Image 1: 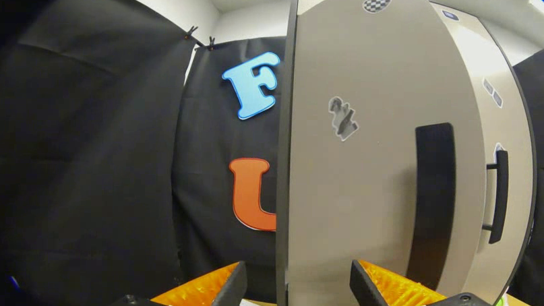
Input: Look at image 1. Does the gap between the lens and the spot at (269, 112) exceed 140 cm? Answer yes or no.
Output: no
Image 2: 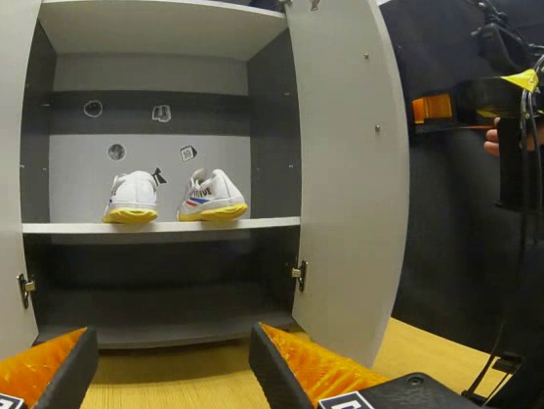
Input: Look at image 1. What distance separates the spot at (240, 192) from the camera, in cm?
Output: 80.5 cm
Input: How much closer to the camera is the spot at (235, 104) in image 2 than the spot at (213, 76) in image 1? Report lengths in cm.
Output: 23.4 cm
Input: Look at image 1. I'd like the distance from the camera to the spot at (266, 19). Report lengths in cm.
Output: 147.1 cm
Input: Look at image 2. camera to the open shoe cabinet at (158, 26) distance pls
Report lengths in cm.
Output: 49.7 cm
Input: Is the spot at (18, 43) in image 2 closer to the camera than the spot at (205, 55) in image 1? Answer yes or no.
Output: yes
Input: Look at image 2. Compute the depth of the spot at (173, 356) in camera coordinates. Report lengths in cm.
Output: 53.0 cm
